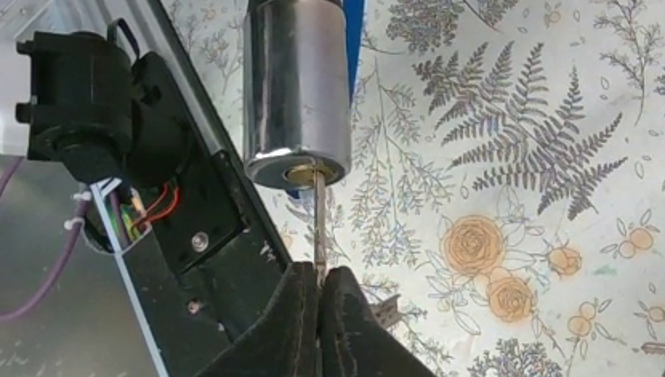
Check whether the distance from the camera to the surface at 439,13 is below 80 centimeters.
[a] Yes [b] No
a
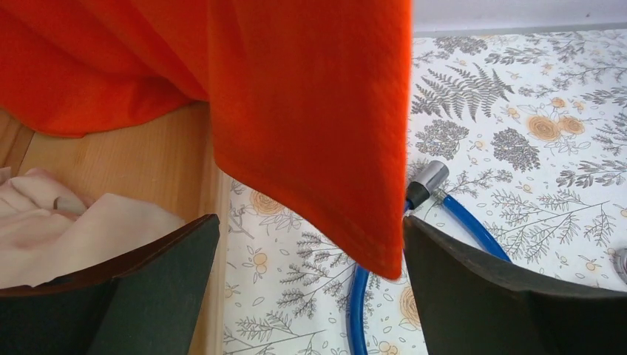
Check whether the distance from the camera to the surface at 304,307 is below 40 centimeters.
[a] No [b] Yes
b
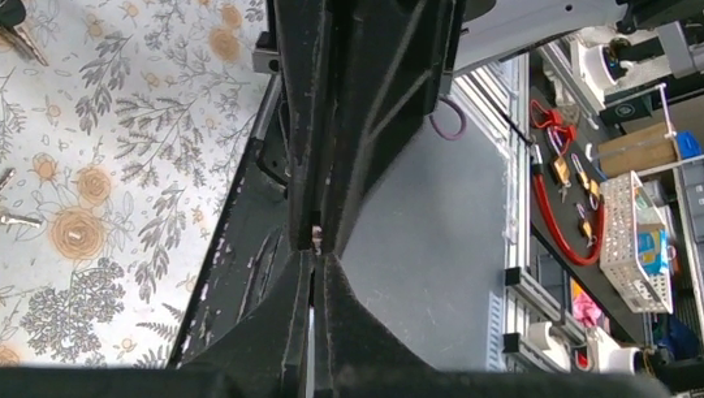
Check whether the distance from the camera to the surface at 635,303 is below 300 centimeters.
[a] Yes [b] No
a
